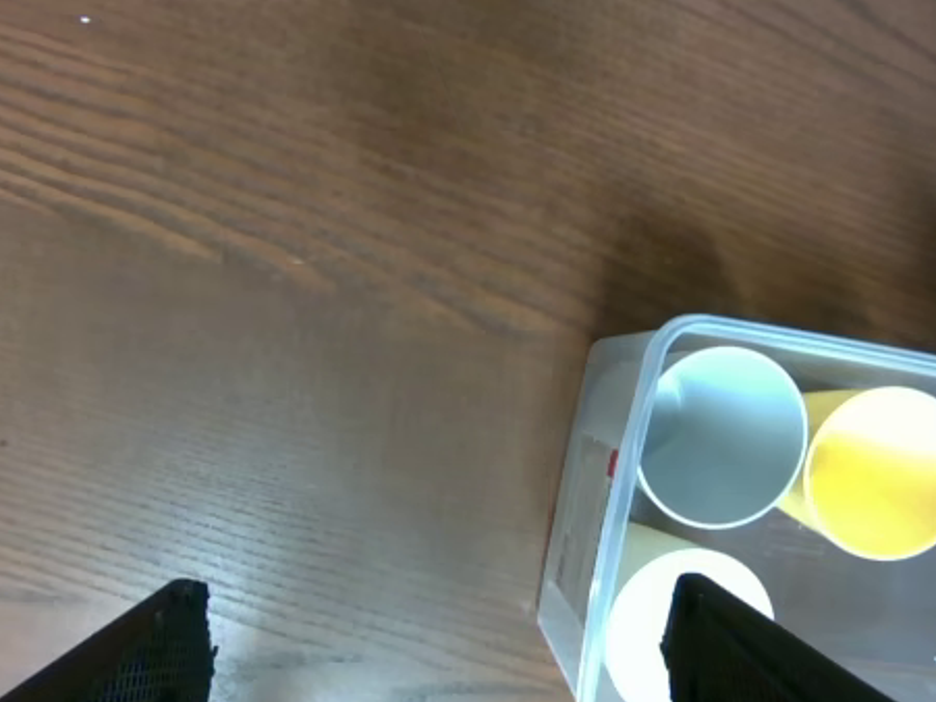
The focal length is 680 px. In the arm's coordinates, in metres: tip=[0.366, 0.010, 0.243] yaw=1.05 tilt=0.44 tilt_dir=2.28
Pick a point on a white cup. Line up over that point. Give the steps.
White cup: at (725, 437)
Spot straight below the gripper: (345, 415)
Error right in the picture ≈ 0.180 m
Error up in the picture ≈ -0.006 m
Picture right, in the arm's axes = (cos(yaw), sin(yaw)) = (cos(1.05), sin(1.05)) = (0.498, 0.867)
Picture up, in the arm's axes = (-sin(yaw), cos(yaw)) = (-0.867, 0.498)
Move = error right × picture right + error up × picture up = 0.180 × (0.498, 0.867) + (-0.006) × (-0.867, 0.498) = (0.095, 0.153) m
Target = tip + move = (0.366, 0.010) + (0.095, 0.153) = (0.461, 0.163) m
Length of the move = √(0.095² + 0.153²) = 0.180 m
Lined up already (within 0.02 m)? 0.180 ≥ 0.02, so no
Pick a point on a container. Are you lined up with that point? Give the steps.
Container: at (920, 619)
Spot straight below the gripper: (345, 415)
Error right in the picture ≈ 0.345 m
Error up in the picture ≈ -0.126 m
Picture right, in the arm's axes = (cos(yaw), sin(yaw)) = (cos(1.05), sin(1.05)) = (0.498, 0.867)
Picture up, in the arm's axes = (-sin(yaw), cos(yaw)) = (-0.867, 0.498)
Move = error right × picture right + error up × picture up = 0.345 × (0.498, 0.867) + (-0.126) × (-0.867, 0.498) = (0.281, 0.236) m
Target = tip + move = (0.366, 0.010) + (0.281, 0.236) = (0.647, 0.246) m
Length of the move = √(0.281² + 0.236²) = 0.367 m
Lined up (within 0.02 m)? 0.367 ≥ 0.02, so no
